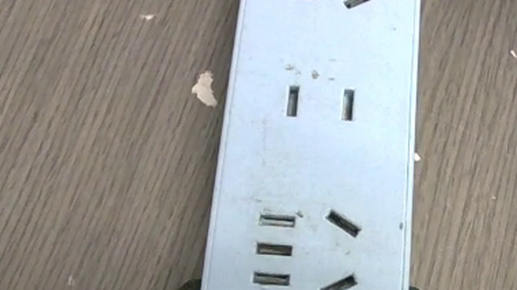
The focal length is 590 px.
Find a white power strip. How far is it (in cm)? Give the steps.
Pixel: (306, 258)
Edges: (222, 136), (412, 150)
Span in the image = √((412 - 222)² + (150 - 136)²) = 191 px
Actual span ≈ 4.3 cm
Distance = focal length · actual span / span in the image = 590 · 4.3 / 191 = 13.3 cm
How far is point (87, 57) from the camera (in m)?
0.162
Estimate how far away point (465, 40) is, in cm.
18.3
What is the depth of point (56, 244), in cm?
15.0
